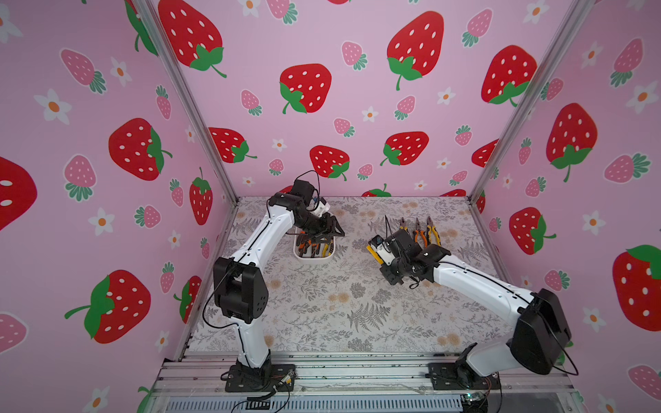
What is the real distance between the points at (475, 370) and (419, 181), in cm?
80.8
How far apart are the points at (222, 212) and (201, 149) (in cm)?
30.9
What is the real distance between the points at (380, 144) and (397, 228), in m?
0.371
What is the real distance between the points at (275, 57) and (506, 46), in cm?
73.0
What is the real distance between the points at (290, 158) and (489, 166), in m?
0.876
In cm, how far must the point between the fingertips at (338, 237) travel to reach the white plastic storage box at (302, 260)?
21.3
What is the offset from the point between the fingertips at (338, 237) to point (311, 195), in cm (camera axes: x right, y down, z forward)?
-8.0, -13.3, -9.6
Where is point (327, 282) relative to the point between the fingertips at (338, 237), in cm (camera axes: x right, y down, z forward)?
-4.0, 17.5, 11.5
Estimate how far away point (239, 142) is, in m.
1.037
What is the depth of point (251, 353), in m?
0.604
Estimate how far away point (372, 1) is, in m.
0.710
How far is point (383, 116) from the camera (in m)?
0.963
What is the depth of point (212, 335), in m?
0.833
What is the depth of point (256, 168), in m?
1.118
